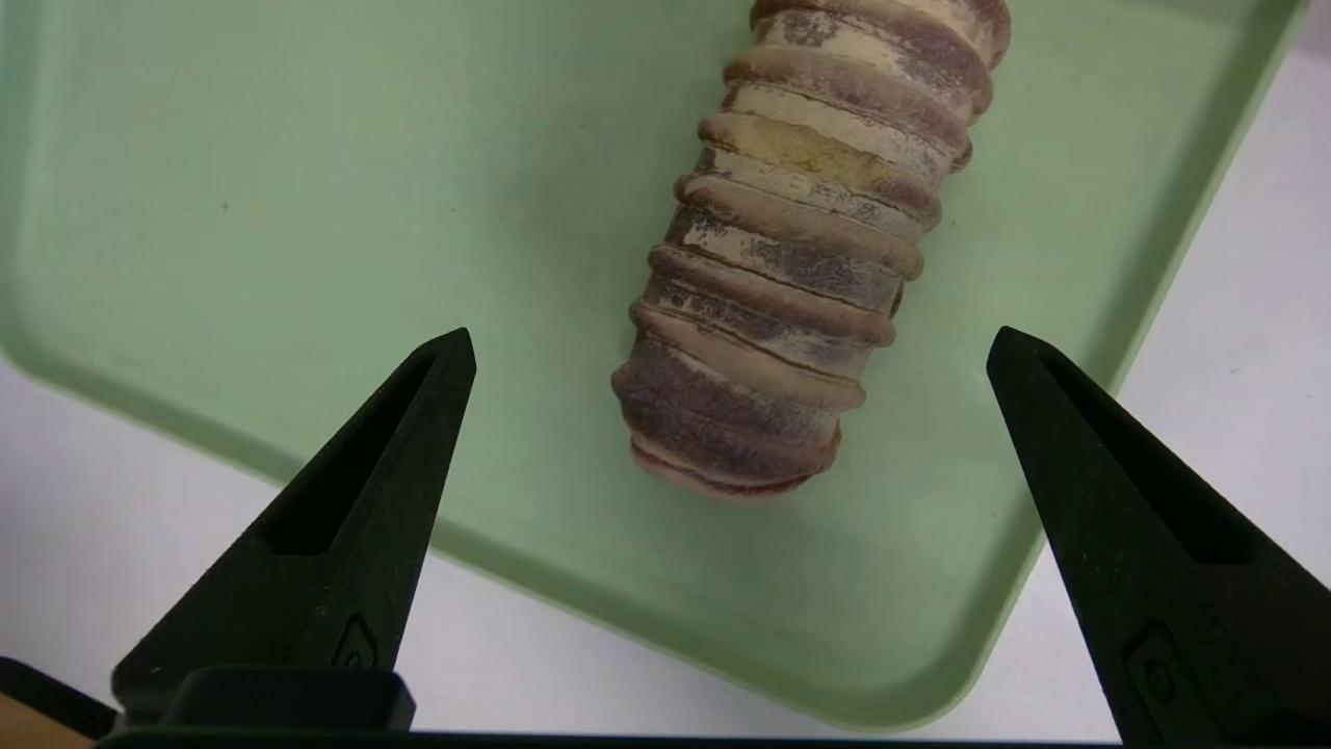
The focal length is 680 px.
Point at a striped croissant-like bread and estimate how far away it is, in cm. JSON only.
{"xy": [783, 261], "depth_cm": 16.2}
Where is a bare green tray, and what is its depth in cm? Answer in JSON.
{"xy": [320, 180], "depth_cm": 23.0}
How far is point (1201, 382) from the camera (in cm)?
18.8
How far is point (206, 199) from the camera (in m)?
0.240
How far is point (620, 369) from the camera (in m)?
0.195
